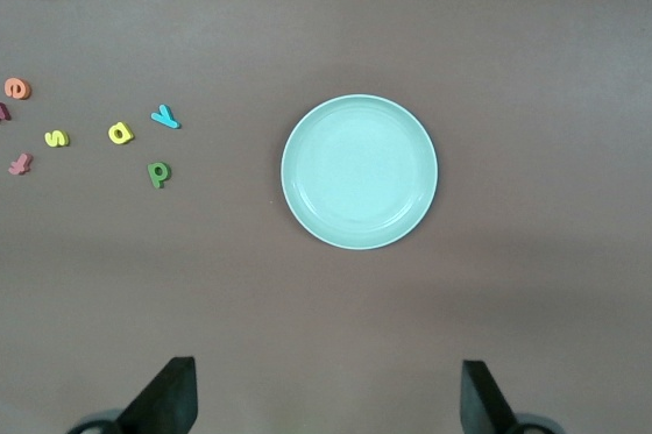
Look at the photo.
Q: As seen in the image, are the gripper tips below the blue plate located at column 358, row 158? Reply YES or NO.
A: YES.
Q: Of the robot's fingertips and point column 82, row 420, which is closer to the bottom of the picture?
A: Point column 82, row 420.
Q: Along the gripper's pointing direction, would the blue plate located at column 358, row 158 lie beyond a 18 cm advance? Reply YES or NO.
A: YES.
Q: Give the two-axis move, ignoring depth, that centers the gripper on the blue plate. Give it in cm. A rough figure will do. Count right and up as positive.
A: [+1, +7]
